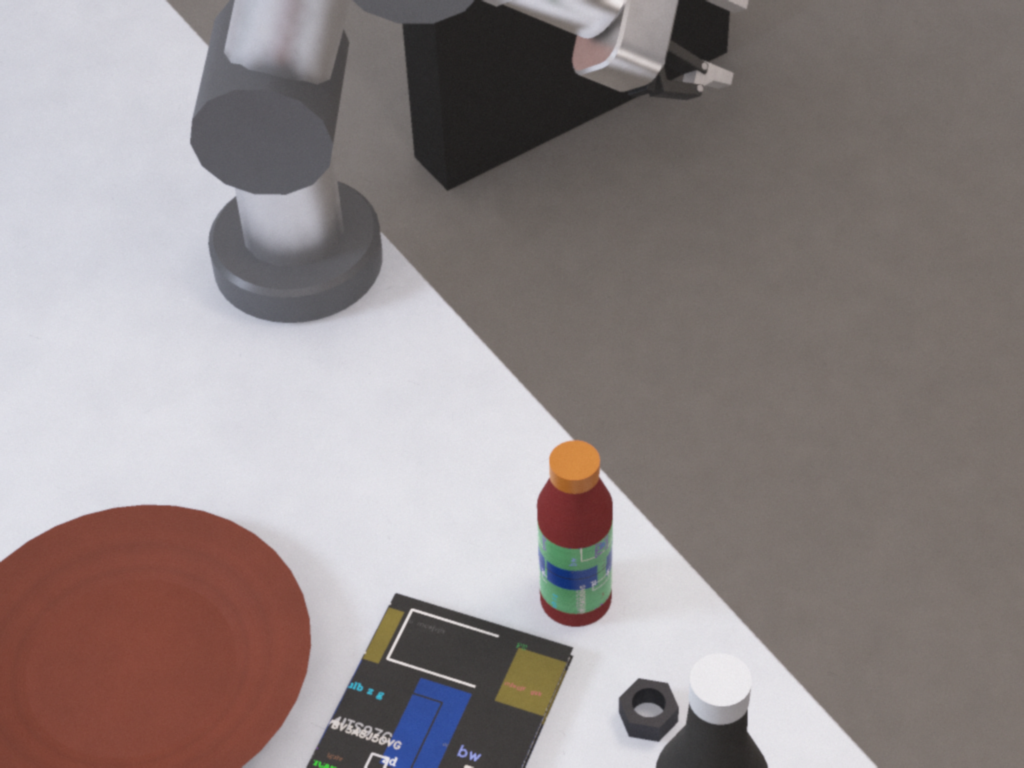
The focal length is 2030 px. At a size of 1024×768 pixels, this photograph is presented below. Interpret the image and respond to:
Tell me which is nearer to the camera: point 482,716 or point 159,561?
point 482,716

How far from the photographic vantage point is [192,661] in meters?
1.27

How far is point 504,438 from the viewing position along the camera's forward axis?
4.543 ft

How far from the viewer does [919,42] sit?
271.3 cm

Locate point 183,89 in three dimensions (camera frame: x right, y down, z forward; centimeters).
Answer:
(-26.4, -23.7, 163.0)

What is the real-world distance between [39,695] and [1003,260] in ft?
5.00

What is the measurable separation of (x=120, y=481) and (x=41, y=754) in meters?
0.22

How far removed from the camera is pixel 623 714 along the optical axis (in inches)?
48.32

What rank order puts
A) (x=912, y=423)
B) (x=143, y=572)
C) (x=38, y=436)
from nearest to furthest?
(x=143, y=572), (x=38, y=436), (x=912, y=423)

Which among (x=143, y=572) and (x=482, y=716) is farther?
(x=143, y=572)

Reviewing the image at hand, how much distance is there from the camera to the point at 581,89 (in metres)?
2.58

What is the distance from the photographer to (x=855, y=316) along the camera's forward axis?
94.28 inches

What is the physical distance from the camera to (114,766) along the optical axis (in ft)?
4.00

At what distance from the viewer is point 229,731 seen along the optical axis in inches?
48.35

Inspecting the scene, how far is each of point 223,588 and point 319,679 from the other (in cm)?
9.2

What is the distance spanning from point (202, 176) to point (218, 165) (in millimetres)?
213

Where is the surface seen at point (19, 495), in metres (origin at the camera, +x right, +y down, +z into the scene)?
(-0.332, 0.075, 1.365)
